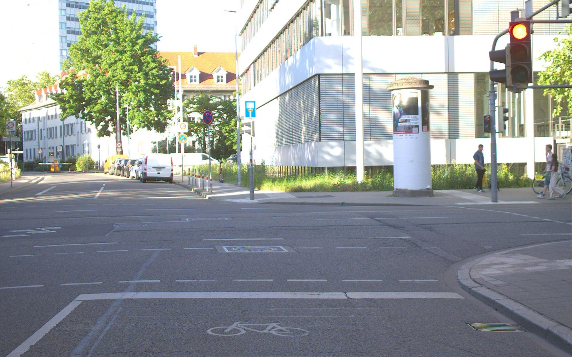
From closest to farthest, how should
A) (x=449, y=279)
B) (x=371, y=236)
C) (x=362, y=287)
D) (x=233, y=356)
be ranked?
1. (x=233, y=356)
2. (x=362, y=287)
3. (x=449, y=279)
4. (x=371, y=236)

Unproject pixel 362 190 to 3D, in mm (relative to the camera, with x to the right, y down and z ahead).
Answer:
(3082, 598, 40064)

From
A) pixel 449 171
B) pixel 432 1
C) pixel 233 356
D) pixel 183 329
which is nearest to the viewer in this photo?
pixel 233 356

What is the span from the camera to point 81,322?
9.56 metres

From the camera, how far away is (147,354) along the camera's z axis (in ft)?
26.5

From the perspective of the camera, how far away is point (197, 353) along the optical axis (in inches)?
317

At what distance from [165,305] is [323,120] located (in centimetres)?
3804

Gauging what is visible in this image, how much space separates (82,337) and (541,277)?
6.25 m

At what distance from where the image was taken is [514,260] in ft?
49.4

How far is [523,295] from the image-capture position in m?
11.2

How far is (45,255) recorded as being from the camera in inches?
654

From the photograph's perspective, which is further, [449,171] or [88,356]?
[449,171]

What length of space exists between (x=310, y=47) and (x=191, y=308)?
4460 centimetres

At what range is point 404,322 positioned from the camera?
9.72 m

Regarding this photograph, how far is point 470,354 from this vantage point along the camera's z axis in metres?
8.28

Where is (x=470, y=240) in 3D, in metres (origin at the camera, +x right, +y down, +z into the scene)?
(3.36, 1.18, 18.38)

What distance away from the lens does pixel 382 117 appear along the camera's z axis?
1862 inches

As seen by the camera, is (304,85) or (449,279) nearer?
(449,279)

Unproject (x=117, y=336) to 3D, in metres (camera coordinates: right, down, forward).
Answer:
(-1.43, 1.38, 8.77)

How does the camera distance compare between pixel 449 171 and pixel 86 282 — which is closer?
pixel 86 282

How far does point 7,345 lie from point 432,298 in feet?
16.2

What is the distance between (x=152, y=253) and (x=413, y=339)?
8125mm

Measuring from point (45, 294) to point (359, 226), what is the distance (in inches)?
430
